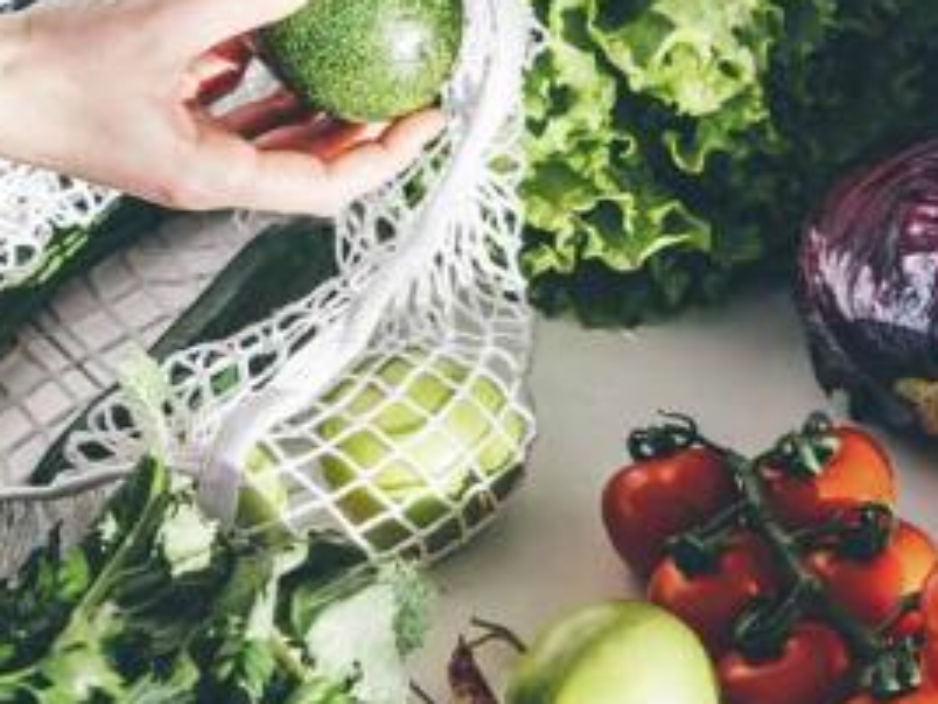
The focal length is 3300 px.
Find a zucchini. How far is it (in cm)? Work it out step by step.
Pixel: (222, 313)
Opposite edges: (29, 478), (327, 225)
Apparent span = sqrt((327 - 29)^2 + (478 - 225)^2) = 391 px
Actual span ≈ 14.0 cm
Depth = focal length * actual span / apparent span = 3300 * 14.0 / 391 = 118.2 cm
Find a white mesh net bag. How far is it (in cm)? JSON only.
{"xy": [43, 390], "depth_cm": 121.6}
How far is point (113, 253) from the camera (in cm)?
126.4
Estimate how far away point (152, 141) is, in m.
1.031
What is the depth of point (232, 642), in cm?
96.4
